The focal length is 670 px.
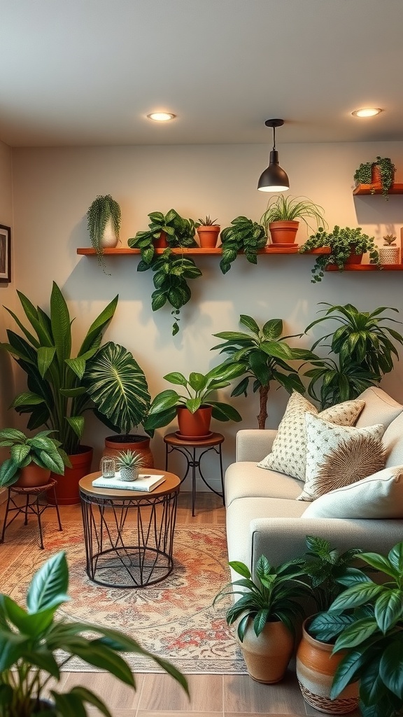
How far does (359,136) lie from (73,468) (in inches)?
118

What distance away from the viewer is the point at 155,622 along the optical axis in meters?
2.91

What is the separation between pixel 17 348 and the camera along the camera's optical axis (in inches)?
182

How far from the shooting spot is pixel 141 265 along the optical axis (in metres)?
4.70

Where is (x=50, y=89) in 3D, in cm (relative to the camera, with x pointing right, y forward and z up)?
(-80, 355, 143)

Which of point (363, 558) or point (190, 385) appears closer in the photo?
point (363, 558)

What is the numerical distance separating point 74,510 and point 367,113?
124 inches

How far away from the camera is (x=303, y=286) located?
4.82 meters

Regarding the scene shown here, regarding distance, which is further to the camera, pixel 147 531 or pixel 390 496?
pixel 147 531

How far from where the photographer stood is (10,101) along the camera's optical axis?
377 cm

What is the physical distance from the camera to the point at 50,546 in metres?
3.82

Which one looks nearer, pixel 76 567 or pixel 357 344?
pixel 76 567

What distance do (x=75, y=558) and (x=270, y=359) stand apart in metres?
1.84

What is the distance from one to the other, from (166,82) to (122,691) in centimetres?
279

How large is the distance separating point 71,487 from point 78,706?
348 cm

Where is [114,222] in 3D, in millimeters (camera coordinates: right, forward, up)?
(-610, 4684, 953)

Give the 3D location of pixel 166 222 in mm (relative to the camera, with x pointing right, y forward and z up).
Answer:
(-245, 4629, 942)

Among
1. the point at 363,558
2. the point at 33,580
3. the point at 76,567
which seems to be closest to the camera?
the point at 33,580

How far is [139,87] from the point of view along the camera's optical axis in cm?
348

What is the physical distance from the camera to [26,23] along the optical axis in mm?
2703

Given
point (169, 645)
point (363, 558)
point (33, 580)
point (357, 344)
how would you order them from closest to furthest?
point (33, 580) → point (363, 558) → point (169, 645) → point (357, 344)

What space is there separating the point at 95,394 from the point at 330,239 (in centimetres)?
189

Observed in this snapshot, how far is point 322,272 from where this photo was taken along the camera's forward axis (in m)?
4.58
